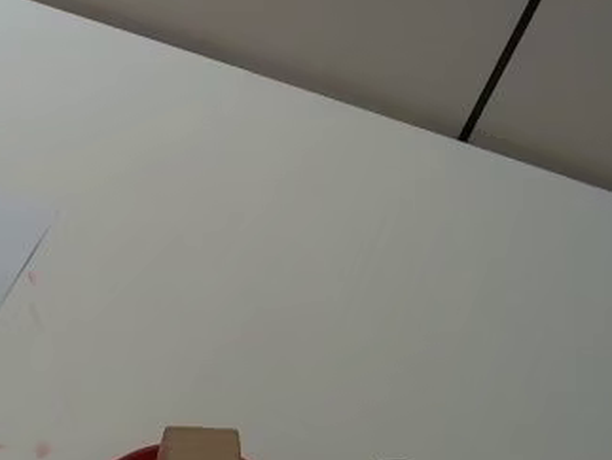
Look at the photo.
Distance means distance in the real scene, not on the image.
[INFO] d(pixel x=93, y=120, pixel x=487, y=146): 18.8cm
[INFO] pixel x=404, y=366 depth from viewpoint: 26.8cm
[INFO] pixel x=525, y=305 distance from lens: 30.3cm
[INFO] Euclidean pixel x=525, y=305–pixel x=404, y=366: 6.4cm
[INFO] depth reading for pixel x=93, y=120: 30.6cm
